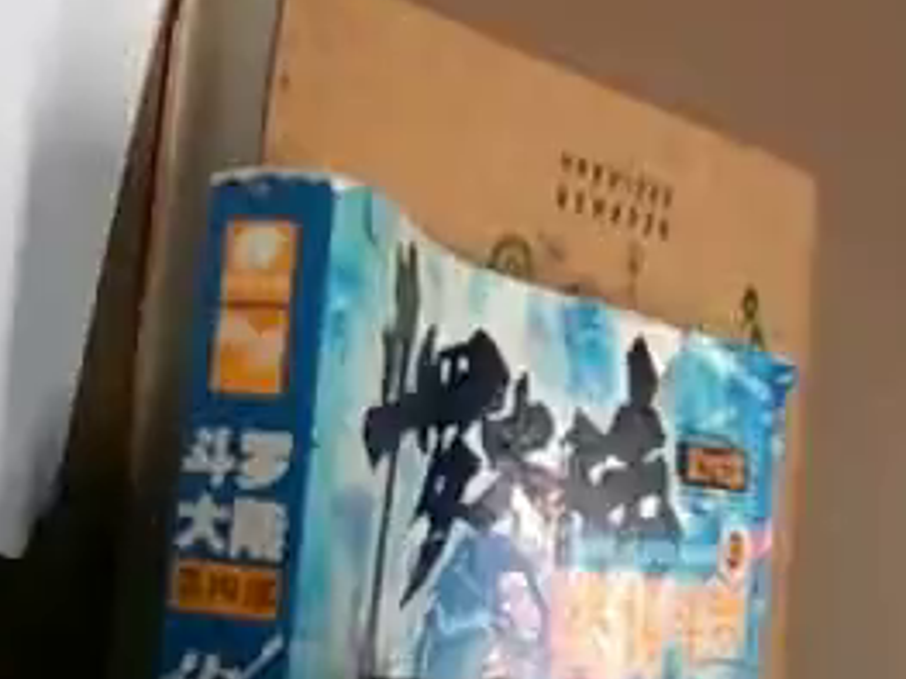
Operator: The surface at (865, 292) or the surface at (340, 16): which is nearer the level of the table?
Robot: The surface at (865, 292)
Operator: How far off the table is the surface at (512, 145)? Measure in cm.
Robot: 2.0 centimetres
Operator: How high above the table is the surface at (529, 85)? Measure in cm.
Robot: 2.1 centimetres
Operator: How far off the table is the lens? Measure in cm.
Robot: 15.6 centimetres
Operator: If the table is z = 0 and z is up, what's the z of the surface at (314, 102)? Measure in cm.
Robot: 1.9 centimetres
